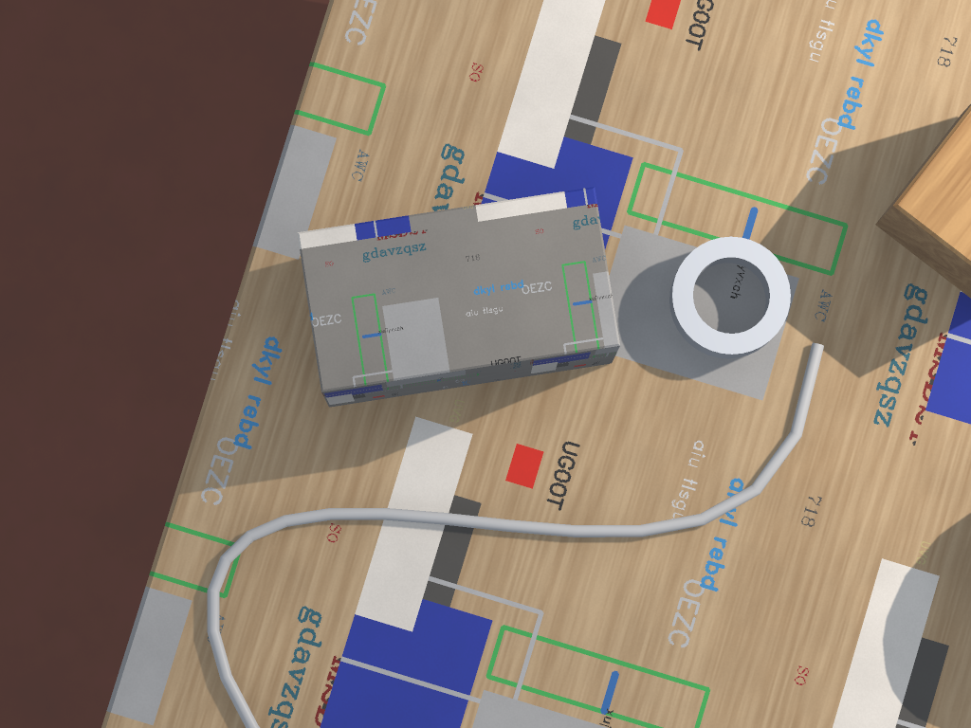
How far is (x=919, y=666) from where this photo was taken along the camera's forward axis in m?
1.369

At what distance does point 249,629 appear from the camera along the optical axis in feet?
4.490

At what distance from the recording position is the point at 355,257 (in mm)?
1305

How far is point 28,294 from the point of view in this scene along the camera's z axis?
231.2 centimetres

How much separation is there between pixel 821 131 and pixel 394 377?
225 mm

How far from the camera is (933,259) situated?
4.478 feet

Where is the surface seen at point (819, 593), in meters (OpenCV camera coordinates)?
(0.140, 0.096, 1.372)

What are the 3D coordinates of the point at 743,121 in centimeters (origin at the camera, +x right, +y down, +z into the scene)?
(10.9, -10.3, 139.0)

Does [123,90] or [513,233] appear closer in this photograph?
[513,233]

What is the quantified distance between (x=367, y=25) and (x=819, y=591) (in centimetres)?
30.6

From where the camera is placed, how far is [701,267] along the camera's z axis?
4.477 feet

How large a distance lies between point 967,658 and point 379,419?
0.265m

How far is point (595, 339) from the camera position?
130.3 cm

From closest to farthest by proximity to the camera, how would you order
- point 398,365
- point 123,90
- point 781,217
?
point 398,365 → point 781,217 → point 123,90

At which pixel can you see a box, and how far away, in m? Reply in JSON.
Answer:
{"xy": [459, 297], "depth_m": 1.304}

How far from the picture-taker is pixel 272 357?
4.524 ft

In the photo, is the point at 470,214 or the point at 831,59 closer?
the point at 470,214

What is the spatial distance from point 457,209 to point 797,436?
0.594 ft
